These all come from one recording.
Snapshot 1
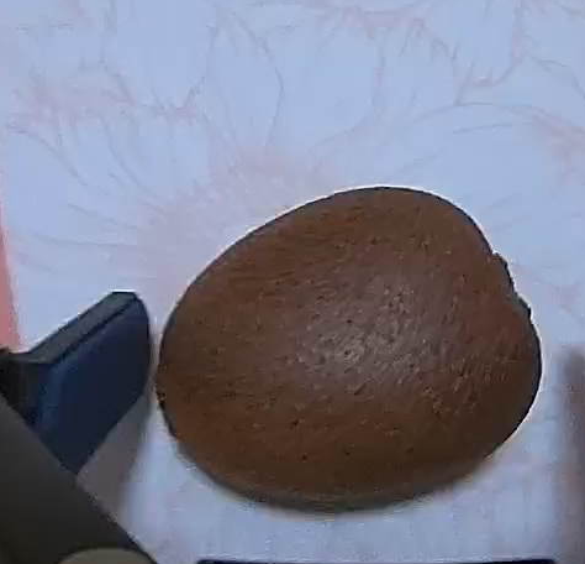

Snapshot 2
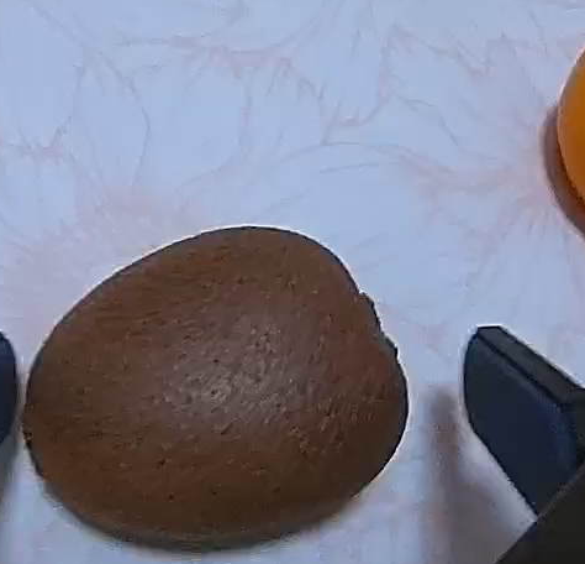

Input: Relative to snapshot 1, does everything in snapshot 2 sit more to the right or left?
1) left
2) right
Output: 1
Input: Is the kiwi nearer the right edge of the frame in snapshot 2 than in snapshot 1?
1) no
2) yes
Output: 1
